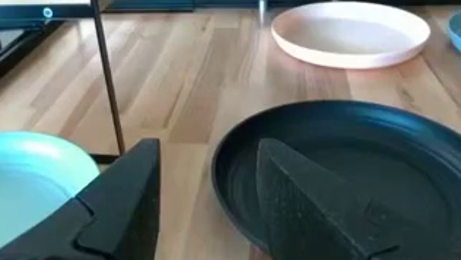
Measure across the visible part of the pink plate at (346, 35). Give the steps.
Actual span: about 18.2 cm
Edge pixels: (273, 35), (429, 35)
Span in the image = 429 - 273 = 156 px
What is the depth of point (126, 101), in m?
0.51
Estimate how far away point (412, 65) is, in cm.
52.5
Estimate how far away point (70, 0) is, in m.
0.34
